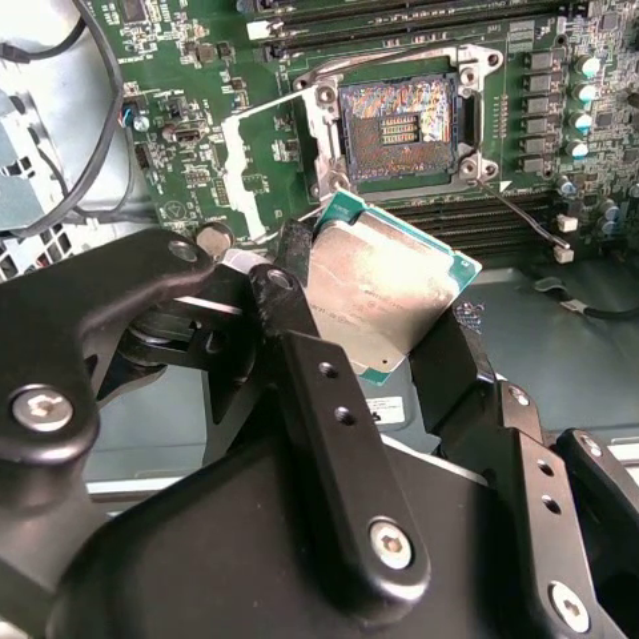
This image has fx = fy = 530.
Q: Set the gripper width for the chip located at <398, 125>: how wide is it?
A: 5.8 cm
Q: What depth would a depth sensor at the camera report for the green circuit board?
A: 25.8 cm
